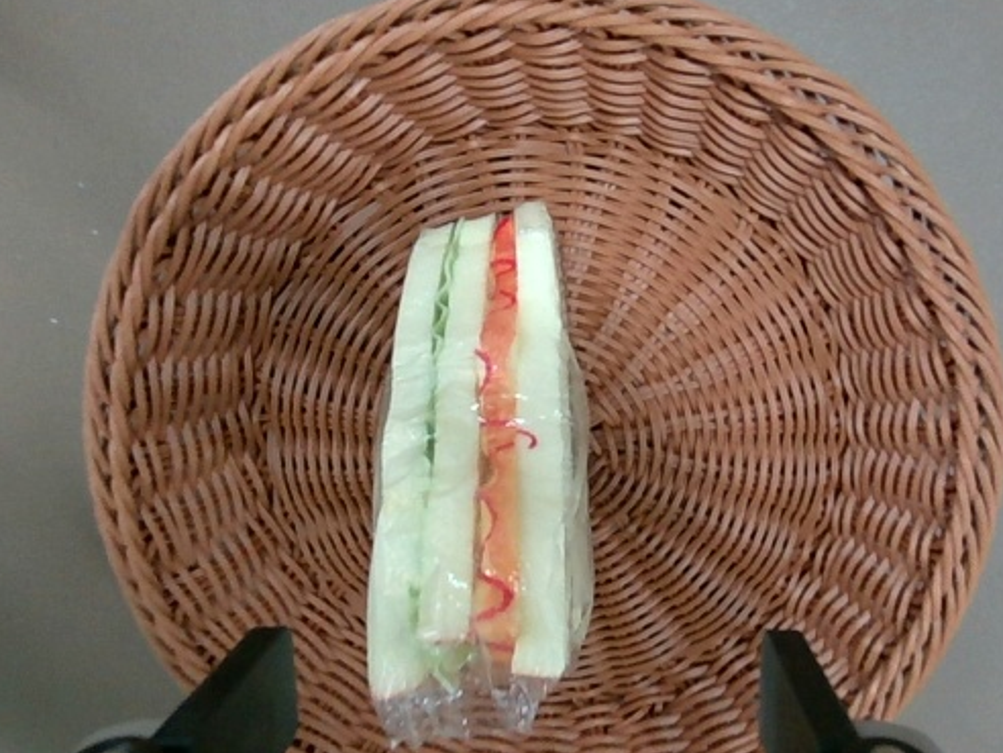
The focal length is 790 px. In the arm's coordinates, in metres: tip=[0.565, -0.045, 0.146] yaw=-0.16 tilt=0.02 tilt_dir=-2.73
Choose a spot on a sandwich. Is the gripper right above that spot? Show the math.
Sandwich: pixel (480, 480)
Where the gripper would land: (543, 585)
Error right in the picture ≈ -0.017 m
Error up in the picture ≈ 0.022 m
Picture right, in the arm's axes = (cos(yaw), sin(yaw)) = (cos(-0.16), sin(-0.16)) = (0.987, -0.159)
Picture up, in the arm's axes = (-sin(yaw), cos(yaw)) = (0.159, 0.987)
Move = error right · picture right + error up · picture up = -0.017 · (0.987, -0.159) + 0.022 · (0.159, 0.987) = (-0.013, 0.024) m
Goal = tip + move = (0.565, -0.045) + (-0.013, 0.024) = (0.552, -0.021) m
Length of the move = √((-0.013)² + 0.024²) = 0.027 m
Lined up (within 0.02 m)? 0.027 ≥ 0.02, so no
